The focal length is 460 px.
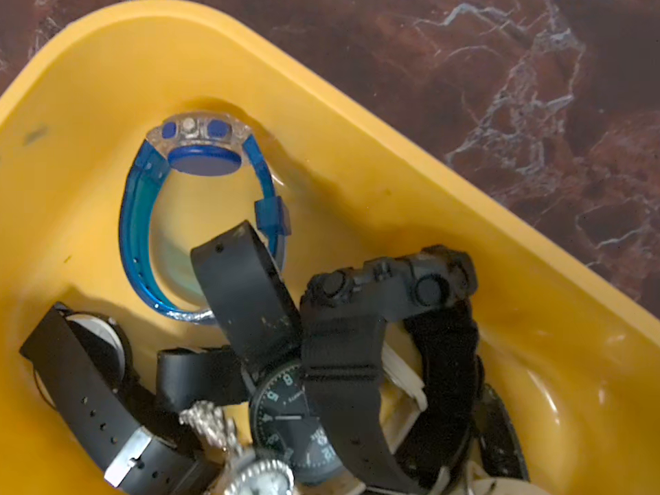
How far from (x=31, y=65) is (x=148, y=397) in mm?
120

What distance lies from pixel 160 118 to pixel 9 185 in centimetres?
6.4

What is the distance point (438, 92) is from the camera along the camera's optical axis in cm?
21.9

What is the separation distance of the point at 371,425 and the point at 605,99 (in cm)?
17.7

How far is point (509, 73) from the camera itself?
224mm

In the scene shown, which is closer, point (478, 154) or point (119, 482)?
point (119, 482)

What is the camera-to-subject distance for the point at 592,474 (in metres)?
0.189

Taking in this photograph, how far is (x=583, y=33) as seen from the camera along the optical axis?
231 mm

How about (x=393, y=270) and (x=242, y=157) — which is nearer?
(x=393, y=270)

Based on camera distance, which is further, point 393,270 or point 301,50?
point 301,50

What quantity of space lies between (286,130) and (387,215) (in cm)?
4.7

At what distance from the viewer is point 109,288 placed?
0.188 meters

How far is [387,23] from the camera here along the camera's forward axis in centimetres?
22.1

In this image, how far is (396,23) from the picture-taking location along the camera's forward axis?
0.727 ft

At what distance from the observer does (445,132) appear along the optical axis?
0.217 meters

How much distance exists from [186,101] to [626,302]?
159 mm

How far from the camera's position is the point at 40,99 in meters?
0.139

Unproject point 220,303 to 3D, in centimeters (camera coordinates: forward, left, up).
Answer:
(14.0, 3.4, -1.6)

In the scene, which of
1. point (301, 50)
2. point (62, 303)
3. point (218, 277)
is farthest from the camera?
point (301, 50)

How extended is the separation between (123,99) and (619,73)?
0.213 m

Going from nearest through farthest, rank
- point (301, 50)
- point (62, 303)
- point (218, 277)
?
1. point (218, 277)
2. point (62, 303)
3. point (301, 50)

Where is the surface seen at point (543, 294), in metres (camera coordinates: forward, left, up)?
(0.159, -0.065, -0.014)

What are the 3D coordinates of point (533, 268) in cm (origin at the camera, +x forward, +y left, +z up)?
(15.0, -5.9, -0.6)
